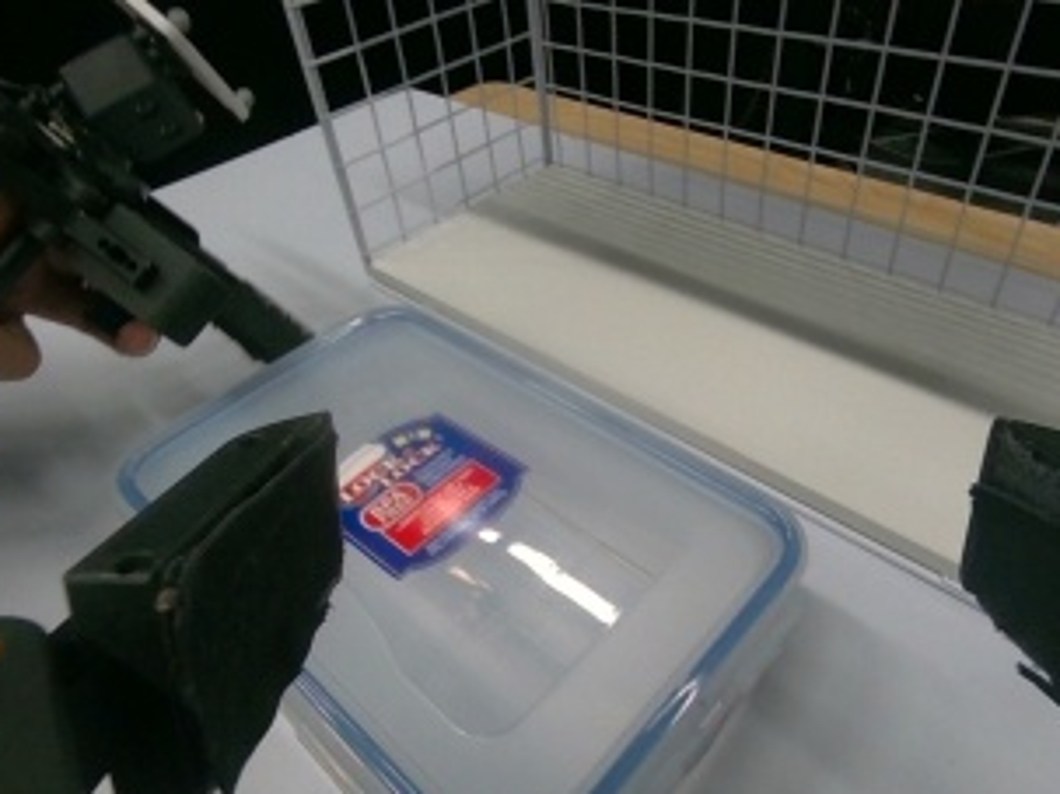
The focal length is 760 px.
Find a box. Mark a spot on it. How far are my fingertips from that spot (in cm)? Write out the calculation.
Where the fingertips would meet: at (636, 463), depth ≈ 11.2 cm
Box: at (564, 603), depth ≈ 19.1 cm
Ahead = object depth - fingertip depth = 19.1 - 11.2 = 7.9 cm
Right of the fingertips ≈ -1.2 cm
Down from the fingertips ≈ 4.0 cm
Distance = √(ahead² + right² + down²) = √(7.9² + (-1.2)² + 4.0²) = 8.9 cm
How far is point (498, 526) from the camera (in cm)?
21.1
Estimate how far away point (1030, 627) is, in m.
0.082
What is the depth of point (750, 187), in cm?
49.2
